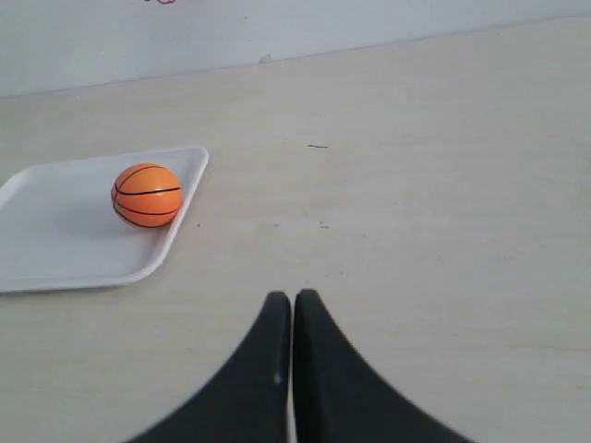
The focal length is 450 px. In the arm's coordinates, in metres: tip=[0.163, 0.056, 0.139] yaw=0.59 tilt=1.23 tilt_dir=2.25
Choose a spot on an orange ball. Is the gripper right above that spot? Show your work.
Orange ball: pixel (146, 194)
Spot straight below the gripper: below the image
Error right in the image ≈ -0.161 m
Error up in the image ≈ 0.241 m
Image right, in the arm's axes = (cos(yaw), sin(yaw)) = (cos(0.59), sin(0.59)) = (0.831, 0.556)
Image up, in the arm's axes = (-sin(yaw), cos(yaw)) = (-0.556, 0.831)
Move = error right × image right + error up × image up = -0.161 × (0.831, 0.556) + 0.241 × (-0.556, 0.831) = (-0.268, 0.111) m
New position = tip + move = (0.163, 0.056) + (-0.268, 0.111) = (-0.105, 0.167) m
Length of the move = √((-0.268)² + 0.111²) = 0.290 m
Lined up (within 0.02 m)? 0.290 ≥ 0.02, so no
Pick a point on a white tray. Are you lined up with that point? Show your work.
White tray: pixel (55, 240)
Spot straight below the gripper: below the image
Error right in the image ≈ -0.274 m
Error up in the image ≈ 0.246 m
Image right, in the arm's axes = (cos(yaw), sin(yaw)) = (cos(0.59), sin(0.59)) = (0.831, 0.556)
Image up, in the arm's axes = (-sin(yaw), cos(yaw)) = (-0.556, 0.831)
Move = error right × image right + error up × image up = -0.274 × (0.831, 0.556) + 0.246 × (-0.556, 0.831) = (-0.364, 0.052) m
New position = tip + move = (0.163, 0.056) + (-0.364, 0.052) = (-0.201, 0.108) m
Length of the move = √((-0.364)² + 0.052²) = 0.368 m
Lined up (within 0.02 m)? 0.368 ≥ 0.02, so no
